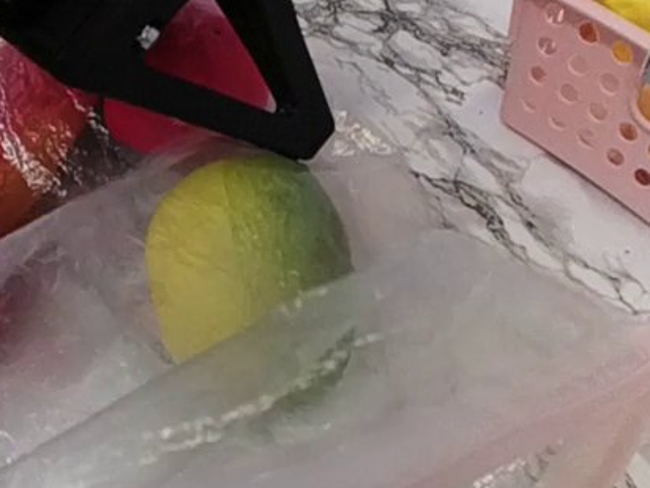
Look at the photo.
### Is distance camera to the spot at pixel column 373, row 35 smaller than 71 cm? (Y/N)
Y

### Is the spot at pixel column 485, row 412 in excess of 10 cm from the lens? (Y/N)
Y

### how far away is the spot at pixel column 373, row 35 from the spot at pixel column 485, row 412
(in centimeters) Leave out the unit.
21.6

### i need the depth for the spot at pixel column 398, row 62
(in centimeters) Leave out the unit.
28.0

